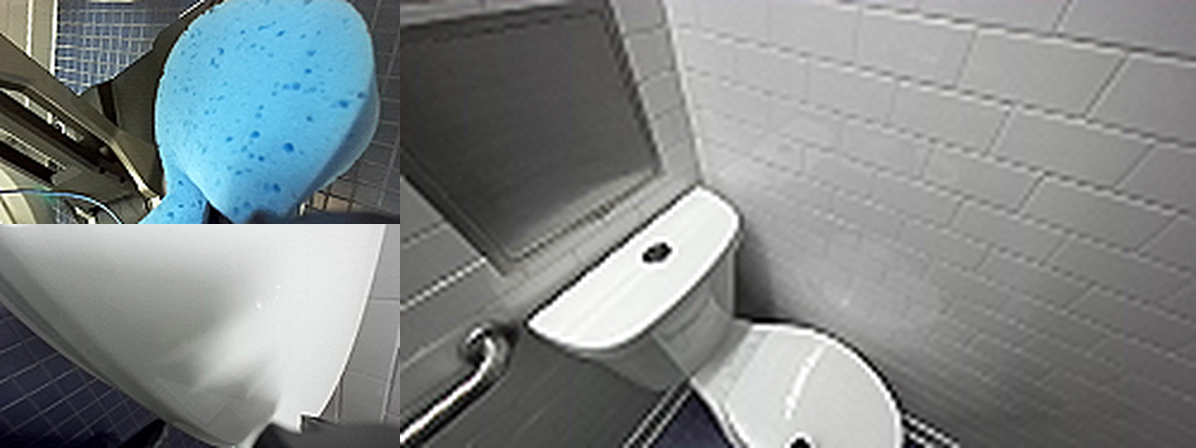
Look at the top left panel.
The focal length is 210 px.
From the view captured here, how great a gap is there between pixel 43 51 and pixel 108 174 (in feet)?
2.924

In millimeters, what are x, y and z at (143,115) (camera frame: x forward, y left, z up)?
(512, 124, -4)

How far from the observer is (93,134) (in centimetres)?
30.7

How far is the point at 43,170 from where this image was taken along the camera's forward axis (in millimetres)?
316

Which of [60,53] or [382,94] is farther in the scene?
[60,53]

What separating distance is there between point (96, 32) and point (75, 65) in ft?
0.604

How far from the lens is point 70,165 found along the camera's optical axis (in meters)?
0.286

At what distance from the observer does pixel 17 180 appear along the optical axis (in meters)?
0.567

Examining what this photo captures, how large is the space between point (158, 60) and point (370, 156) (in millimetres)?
559

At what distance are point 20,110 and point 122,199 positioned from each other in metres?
0.197

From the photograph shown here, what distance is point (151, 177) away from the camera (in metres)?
0.324

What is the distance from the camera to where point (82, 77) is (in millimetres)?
892

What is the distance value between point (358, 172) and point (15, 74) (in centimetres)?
70.1

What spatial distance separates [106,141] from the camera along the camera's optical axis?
30.0cm

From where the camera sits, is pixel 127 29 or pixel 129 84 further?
pixel 127 29

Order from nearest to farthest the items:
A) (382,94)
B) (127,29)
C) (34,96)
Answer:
(34,96), (382,94), (127,29)

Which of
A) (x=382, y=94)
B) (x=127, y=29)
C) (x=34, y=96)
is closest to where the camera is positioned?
(x=34, y=96)

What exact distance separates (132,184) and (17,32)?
0.901 meters

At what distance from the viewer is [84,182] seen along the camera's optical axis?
1.009ft

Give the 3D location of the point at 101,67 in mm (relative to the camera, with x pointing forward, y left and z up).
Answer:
(844, 379, 187)

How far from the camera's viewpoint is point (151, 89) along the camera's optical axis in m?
0.509

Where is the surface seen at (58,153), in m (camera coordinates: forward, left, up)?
(0.267, 0.175, -0.051)

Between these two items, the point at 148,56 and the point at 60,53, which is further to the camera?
the point at 60,53
